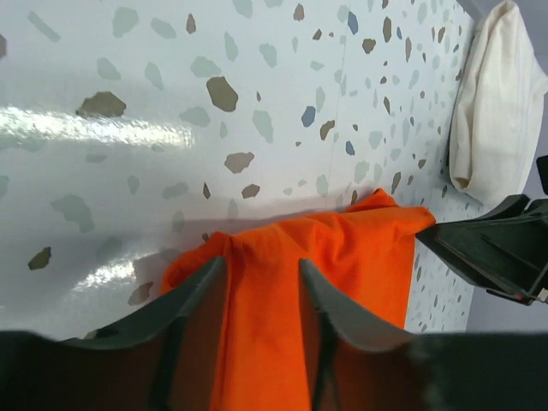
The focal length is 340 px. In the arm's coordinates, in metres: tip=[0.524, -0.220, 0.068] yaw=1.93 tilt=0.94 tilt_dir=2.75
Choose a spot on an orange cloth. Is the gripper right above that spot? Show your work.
Orange cloth: at (362, 246)
Where the gripper would land: (209, 242)
Offset right in the image ≈ 0.112 m
Offset up in the image ≈ -0.022 m
Image right, in the arm's axes = (cos(yaw), sin(yaw)) = (cos(1.93), sin(1.93)) = (-0.352, 0.936)
Image up, in the arm's axes = (-sin(yaw), cos(yaw)) = (-0.936, -0.352)
Move = offset right · image right + offset up · image up = 0.112 · (-0.352, 0.936) + (-0.022) · (-0.936, -0.352) = (-0.019, 0.113) m
New position = tip + move = (0.524, -0.220) + (-0.019, 0.113) = (0.505, -0.107) m
Distance to move = √((-0.019)² + 0.113²) = 0.115 m
Lined up (within 0.02 m)? 0.115 ≥ 0.02, so no
